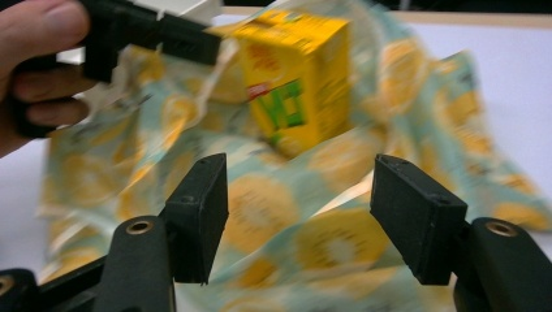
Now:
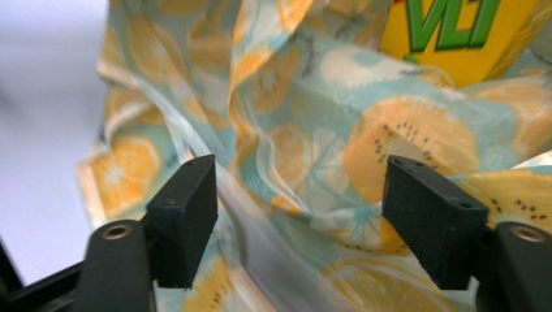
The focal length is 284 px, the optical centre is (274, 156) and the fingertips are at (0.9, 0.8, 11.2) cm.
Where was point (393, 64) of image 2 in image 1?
[249, 146]
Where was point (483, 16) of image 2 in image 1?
[299, 105]
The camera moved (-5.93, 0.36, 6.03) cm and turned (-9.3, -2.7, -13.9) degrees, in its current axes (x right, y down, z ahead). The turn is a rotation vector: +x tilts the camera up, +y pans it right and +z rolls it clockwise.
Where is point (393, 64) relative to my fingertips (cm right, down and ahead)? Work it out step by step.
Same point in image 1: (249, 146)
Lens distortion: small
With the camera's turn undone = (249, 146) rotated by (9.3, 2.7, 13.9) degrees = (271, 95)
Disparity in x = 271 - 393 = -122 px
Pixels from centre = 271 - 274 = -3 px
Depth = (focal length * move right - pixels from centre * move ahead) / disparity = (284 * (-5.93) - (-3) * 6.03) / (-122) = (-1684.12 - (-18.09)) / (-122) = -1666.03 / (-122) = 13.7 cm
Right of the camera = (x - centre x) * depth / focal length = (393 - 274) * 13.7 / 284 = 5.7 cm
Down from the camera = (y - centre y) * depth / focal length = (64 - 156) * 13.7 / 284 = -4.4 cm
From the fingertips = (right, down, depth) - fingertips = (5.7, -4.4, 13.7) - (0.9, 0.8, 11.2) = (4.8, -5.2, 2.5) cm
Is that point where the fingertips would close? no
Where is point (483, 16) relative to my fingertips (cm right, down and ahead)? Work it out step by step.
Same point in image 1: (299, 105)
Lens distortion: small
With the camera's turn undone = (299, 105) rotated by (9.3, 2.7, 13.9) degrees = (332, 65)
Disparity in x = 332 - 483 = -151 px
Pixels from centre = 332 - 274 = 58 px
Depth = (focal length * move right - pixels from centre * move ahead) / disparity = (284 * (-5.93) - 58 * 6.03) / (-151) = (-1684.12 - 349.74) / (-151) = -2033.86 / (-151) = 13.5 cm
Right of the camera ≈ 10.1 cm
Down from the camera ≈ -6.8 cm
From the fingertips = (right, down, depth) - fingertips = (10.1, -6.8, 13.5) - (0.9, 0.8, 11.2) = (9.2, -7.6, 2.3) cm
Is that point where the fingertips would close? no
